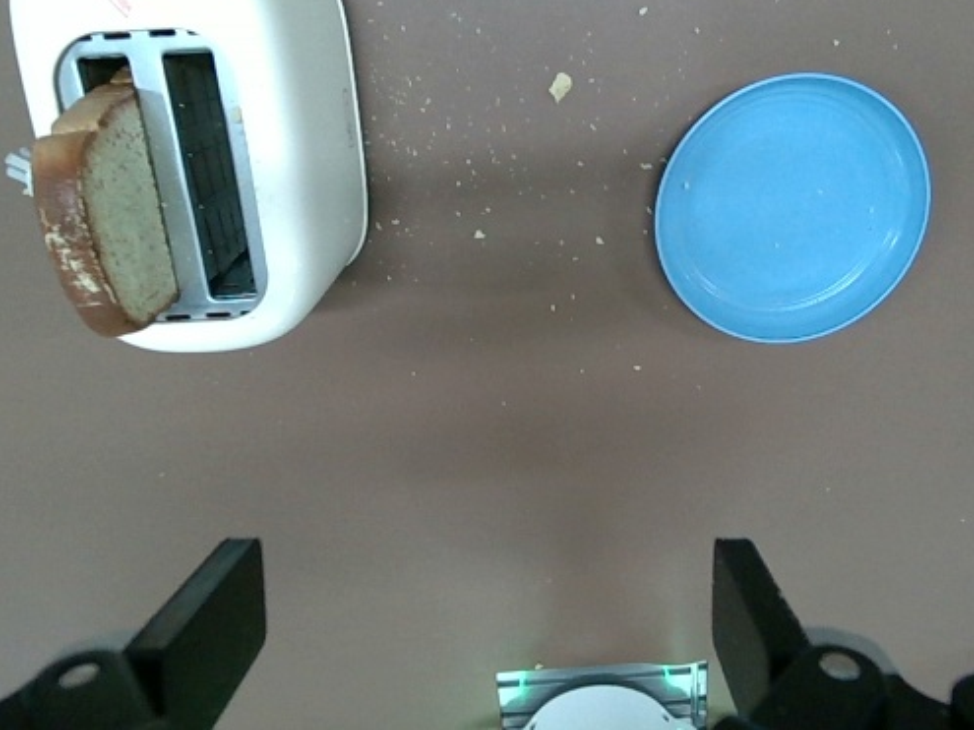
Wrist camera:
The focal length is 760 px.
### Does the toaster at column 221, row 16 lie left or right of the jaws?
left

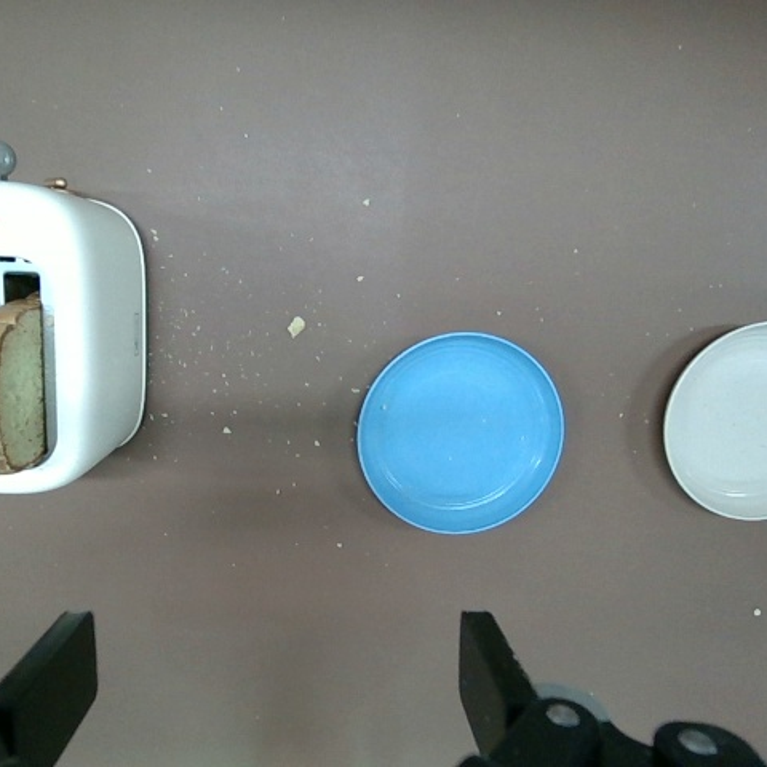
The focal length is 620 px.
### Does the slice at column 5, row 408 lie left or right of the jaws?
left

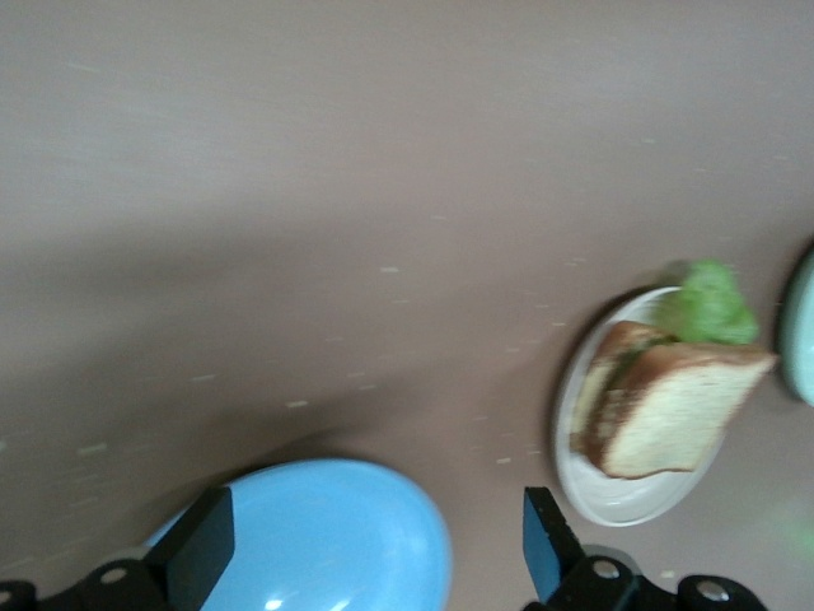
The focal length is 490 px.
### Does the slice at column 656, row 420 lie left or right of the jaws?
right

